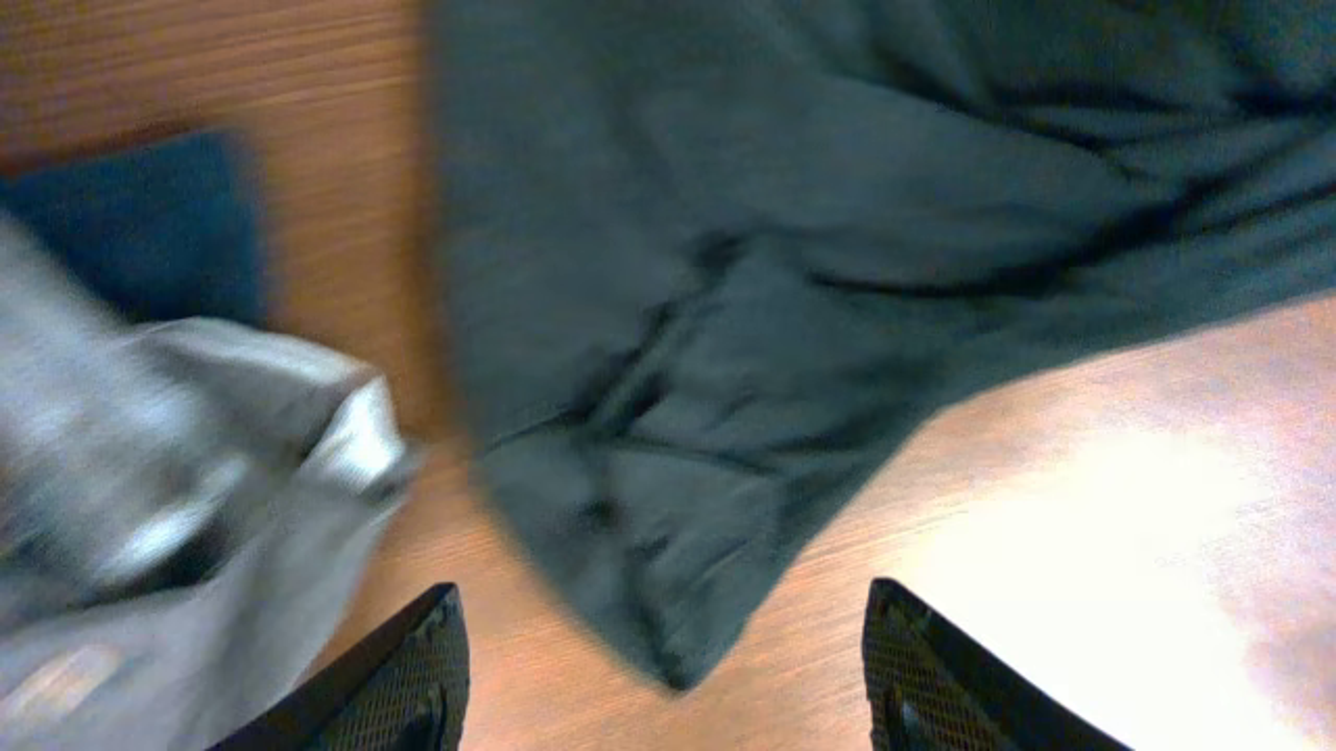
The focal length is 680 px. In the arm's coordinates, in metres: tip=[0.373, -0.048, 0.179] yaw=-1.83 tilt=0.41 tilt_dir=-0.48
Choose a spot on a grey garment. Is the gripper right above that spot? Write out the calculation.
Grey garment: at (147, 660)
Where the gripper would land: (624, 432)
Error right in the image ≈ -0.126 m
Error up in the image ≈ -0.045 m
Image right, in the arm's axes = (cos(yaw), sin(yaw)) = (cos(-1.83), sin(-1.83)) = (-0.256, -0.967)
Image up, in the arm's axes = (-sin(yaw), cos(yaw)) = (0.967, -0.256)
Move = error right × image right + error up × image up = -0.126 × (-0.256, -0.967) + (-0.045) × (0.967, -0.256) = (-0.011, 0.133) m
New position = tip + move = (0.373, -0.048) + (-0.011, 0.133) = (0.362, 0.085) m
Length of the move = √((-0.011)² + 0.133²) = 0.133 m
Lined up (within 0.02 m)? 0.133 ≥ 0.02, so no
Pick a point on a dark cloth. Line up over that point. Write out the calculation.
Dark cloth: at (140, 215)
Where the gripper would land: (624, 432)
Error right in the image ≈ -0.170 m
Error up in the image ≈ 0.080 m
Image right, in the arm's axes = (cos(yaw), sin(yaw)) = (cos(-1.83), sin(-1.83)) = (-0.256, -0.967)
Image up, in the arm's axes = (-sin(yaw), cos(yaw)) = (0.967, -0.256)
Move = error right × image right + error up × image up = -0.170 × (-0.256, -0.967) + 0.080 × (0.967, -0.256) = (0.121, 0.144) m
New position = tip + move = (0.373, -0.048) + (0.121, 0.144) = (0.494, 0.096) m
Length of the move = √(0.121² + 0.144²) = 0.188 m
Already lined up (within 0.02 m)? 0.188 ≥ 0.02, so no
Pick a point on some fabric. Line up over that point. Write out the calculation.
Fabric: at (823, 209)
Where the gripper would land: (624, 432)
Error right in the image ≈ 0.082 m
Error up in the image ≈ 0.093 m
Image right, in the arm's axes = (cos(yaw), sin(yaw)) = (cos(-1.83), sin(-1.83)) = (-0.256, -0.967)
Image up, in the arm's axes = (-sin(yaw), cos(yaw)) = (0.967, -0.256)
Move = error right × image right + error up × image up = 0.082 × (-0.256, -0.967) + 0.093 × (0.967, -0.256) = (0.069, -0.103) m
New position = tip + move = (0.373, -0.048) + (0.069, -0.103) = (0.442, -0.151) m
Length of the move = √(0.069² + (-0.103)²) = 0.124 m
Already lined up (within 0.02 m)? 0.124 ≥ 0.02, so no
